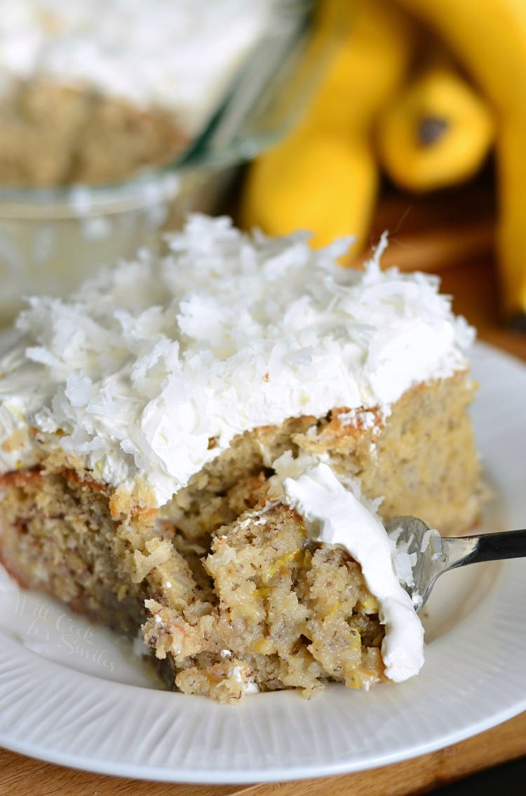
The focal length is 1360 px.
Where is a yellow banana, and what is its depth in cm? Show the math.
Location: (435, 131)
Edge pixels: (405, 189), (461, 77)
Span in pixels = √((461 - 405)² + (189 - 77)²) = 125 px
True span ≈ 3.7 cm
Depth = focal length · true span / span in pixels = 1360 · 3.7 / 125 = 40.3 cm
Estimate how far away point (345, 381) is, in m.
0.277
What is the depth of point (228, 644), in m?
0.259
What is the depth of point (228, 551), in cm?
25.8
